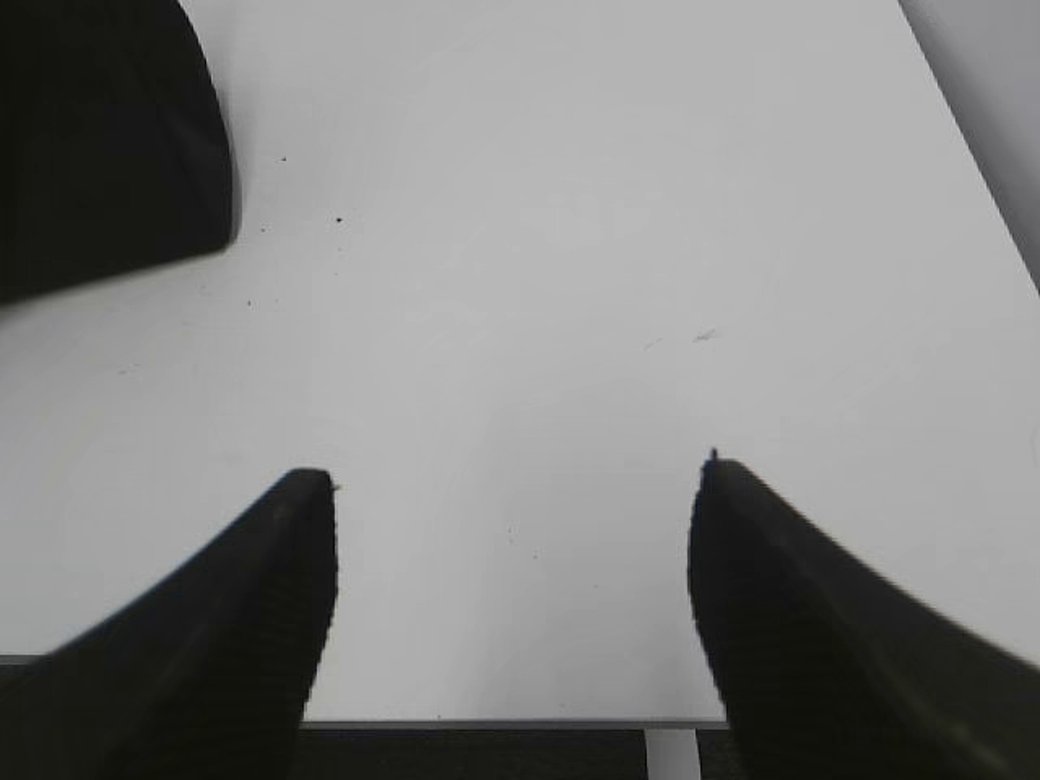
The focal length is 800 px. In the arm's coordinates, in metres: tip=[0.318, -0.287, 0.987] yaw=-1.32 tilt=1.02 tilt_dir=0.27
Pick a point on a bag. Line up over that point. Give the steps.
Bag: pixel (99, 130)
Where the gripper would land: (527, 754)
Offset right in the image ≈ -0.197 m
Offset up in the image ≈ 0.264 m
Image right, in the arm's axes = (cos(yaw), sin(yaw)) = (cos(-1.32), sin(-1.32)) = (0.248, -0.969)
Image up, in the arm's axes = (-sin(yaw), cos(yaw)) = (0.969, 0.248)
Move = offset right × image right + offset up × image up = -0.197 × (0.248, -0.969) + 0.264 × (0.969, 0.248) = (0.207, 0.256) m
Goal = tip + move = (0.318, -0.287) + (0.207, 0.256) = (0.525, -0.031) m
Length of the move = √(0.207² + 0.256²) = 0.329 m
Already lined up (within 0.02 m)? 0.329 ≥ 0.02, so no
